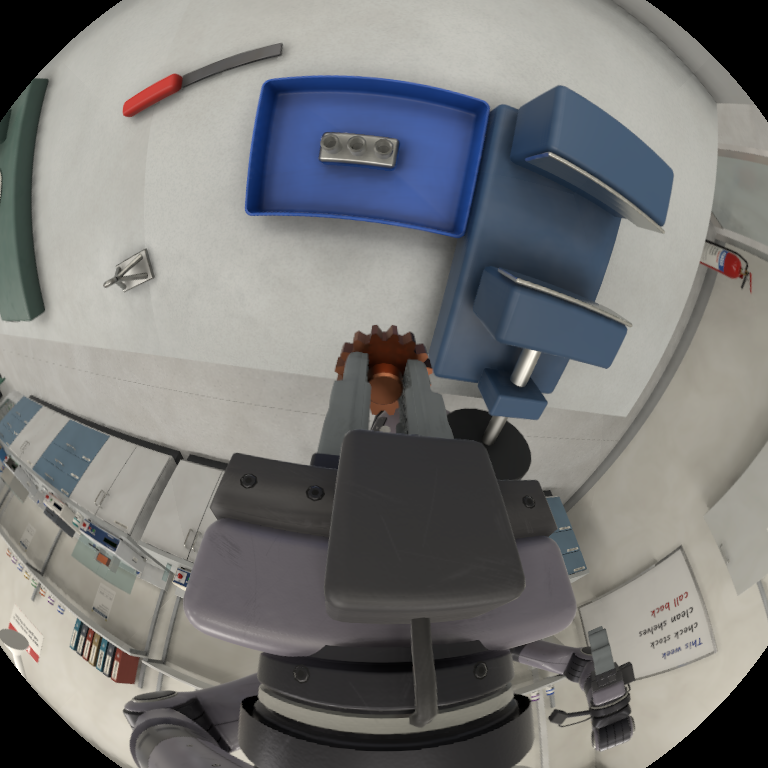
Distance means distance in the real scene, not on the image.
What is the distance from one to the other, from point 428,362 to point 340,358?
5.1cm

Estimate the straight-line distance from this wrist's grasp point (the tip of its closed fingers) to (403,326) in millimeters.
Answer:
160

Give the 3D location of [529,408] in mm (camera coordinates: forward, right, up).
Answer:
(244, 140, -24)

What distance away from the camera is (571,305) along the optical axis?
16.6 cm

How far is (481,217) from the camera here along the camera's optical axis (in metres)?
0.194

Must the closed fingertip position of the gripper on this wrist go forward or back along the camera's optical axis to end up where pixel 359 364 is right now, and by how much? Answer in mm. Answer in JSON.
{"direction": "back", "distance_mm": 21}

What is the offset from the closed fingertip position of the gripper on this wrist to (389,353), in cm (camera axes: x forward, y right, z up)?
(-0.9, 0.3, 1.2)

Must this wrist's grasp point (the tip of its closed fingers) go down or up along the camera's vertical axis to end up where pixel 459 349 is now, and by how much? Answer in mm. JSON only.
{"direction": "up", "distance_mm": 30}

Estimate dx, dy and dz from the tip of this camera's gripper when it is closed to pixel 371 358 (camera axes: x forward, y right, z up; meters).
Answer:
(-0.007, -0.007, 0.010)

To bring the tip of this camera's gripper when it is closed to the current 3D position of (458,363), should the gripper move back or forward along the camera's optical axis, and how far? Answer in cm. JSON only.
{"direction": "forward", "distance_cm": 11.6}

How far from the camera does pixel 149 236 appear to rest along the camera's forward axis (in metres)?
0.223

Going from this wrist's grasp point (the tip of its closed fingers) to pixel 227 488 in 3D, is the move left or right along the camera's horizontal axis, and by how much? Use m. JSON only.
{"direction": "left", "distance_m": 0.039}

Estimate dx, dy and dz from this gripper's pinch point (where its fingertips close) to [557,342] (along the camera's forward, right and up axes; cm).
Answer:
(2.4, 13.1, 2.7)

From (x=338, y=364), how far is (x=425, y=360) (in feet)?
0.165

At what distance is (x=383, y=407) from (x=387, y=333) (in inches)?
1.82

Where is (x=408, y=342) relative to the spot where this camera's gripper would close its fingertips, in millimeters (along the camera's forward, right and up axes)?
(-12, 13, 18)

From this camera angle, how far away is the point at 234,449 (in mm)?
1696

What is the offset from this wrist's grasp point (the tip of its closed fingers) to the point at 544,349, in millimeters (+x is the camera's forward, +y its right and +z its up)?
(28, 121, 22)

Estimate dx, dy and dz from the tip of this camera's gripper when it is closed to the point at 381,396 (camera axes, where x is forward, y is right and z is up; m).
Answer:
(-0.007, -0.001, -0.011)

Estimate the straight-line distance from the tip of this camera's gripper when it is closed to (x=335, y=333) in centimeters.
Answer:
16.9
